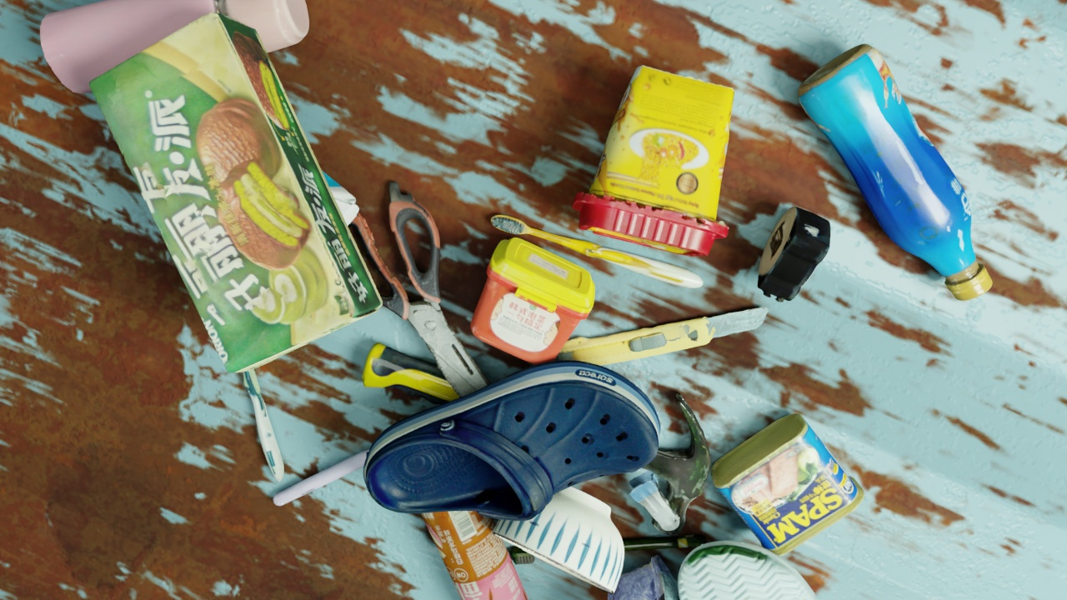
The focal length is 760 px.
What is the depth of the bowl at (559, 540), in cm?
67.4
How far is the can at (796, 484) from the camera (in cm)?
67.5
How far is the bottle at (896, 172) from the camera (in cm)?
60.2
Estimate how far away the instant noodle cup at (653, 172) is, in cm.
59.5
